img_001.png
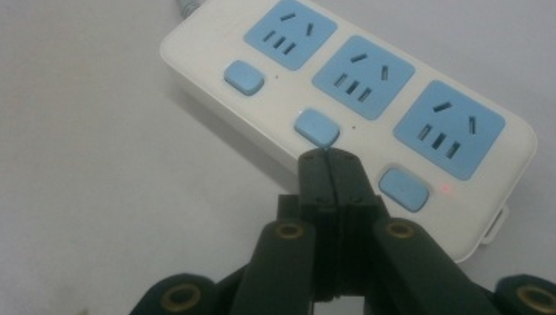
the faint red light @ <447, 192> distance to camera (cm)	12
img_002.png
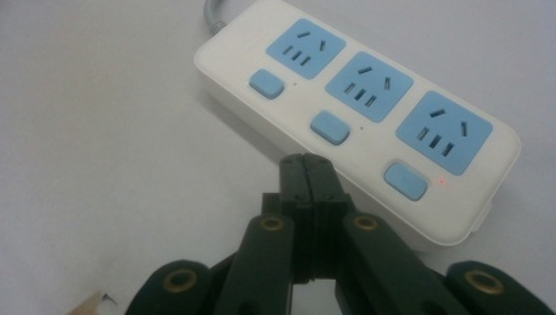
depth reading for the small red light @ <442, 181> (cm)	12
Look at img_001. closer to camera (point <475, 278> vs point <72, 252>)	point <475, 278>
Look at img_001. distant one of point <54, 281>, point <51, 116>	point <51, 116>
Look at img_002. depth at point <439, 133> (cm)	13
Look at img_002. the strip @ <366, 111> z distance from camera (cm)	14
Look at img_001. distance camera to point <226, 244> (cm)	15
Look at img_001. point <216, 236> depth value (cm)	16
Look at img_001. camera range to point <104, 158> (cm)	18
